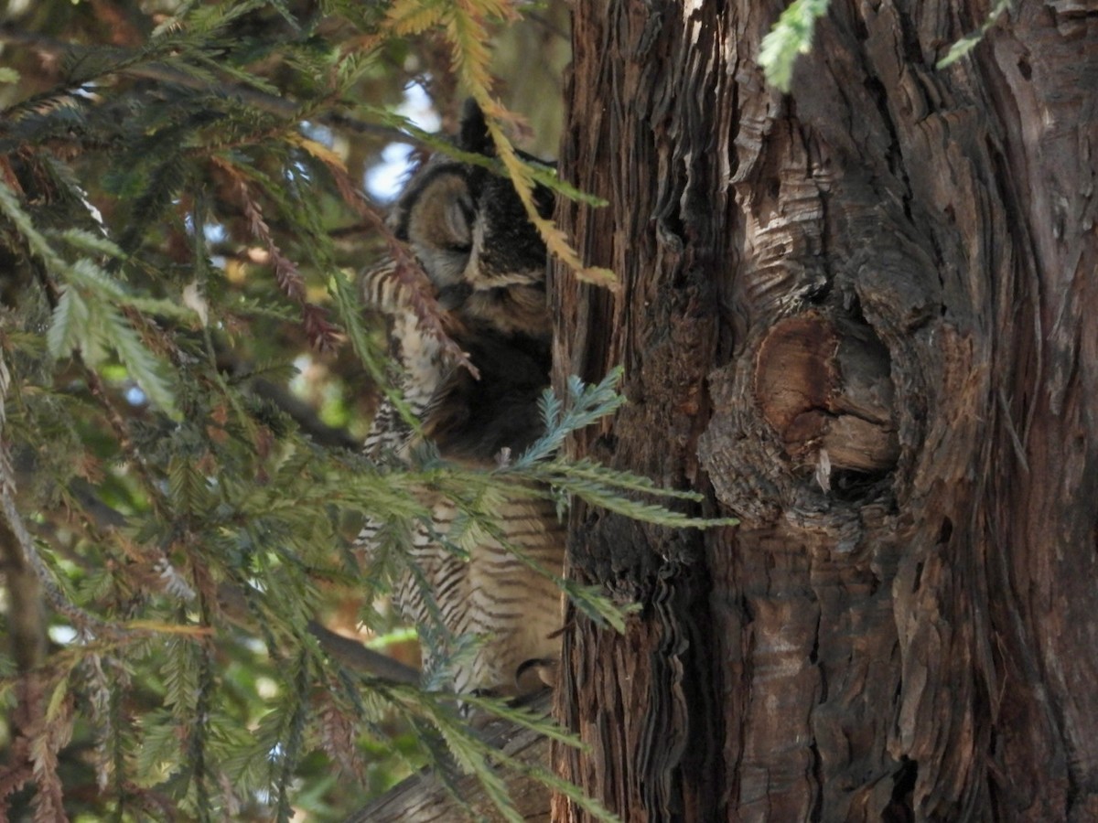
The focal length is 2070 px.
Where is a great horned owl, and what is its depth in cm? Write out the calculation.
Position in the image: (476, 408)
Opposite edges: (467, 105), (501, 693)
Size in the image = √((501 − 467)² + (693 − 105)²) = 589 px
Actual size ≈ 43.0 cm
Distance = focal length × actual size ÷ size in the image = 2070 × 43.0 ÷ 589 = 151.1 cm
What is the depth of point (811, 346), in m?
1.092
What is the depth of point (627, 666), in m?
1.188
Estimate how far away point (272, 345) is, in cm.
192.7
